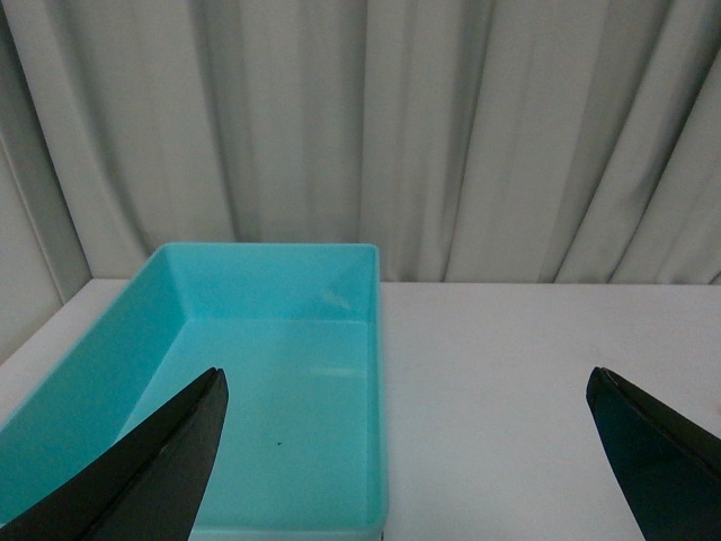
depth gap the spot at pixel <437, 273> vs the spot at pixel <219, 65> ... 6 inches
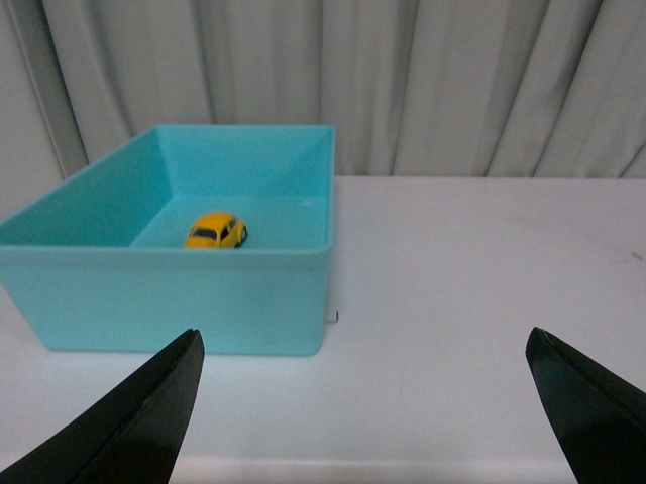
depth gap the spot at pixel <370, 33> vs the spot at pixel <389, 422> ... 9 inches
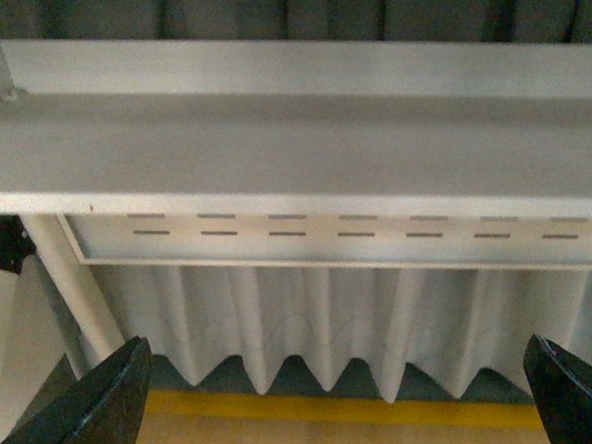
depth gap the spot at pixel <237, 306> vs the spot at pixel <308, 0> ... 8 inches
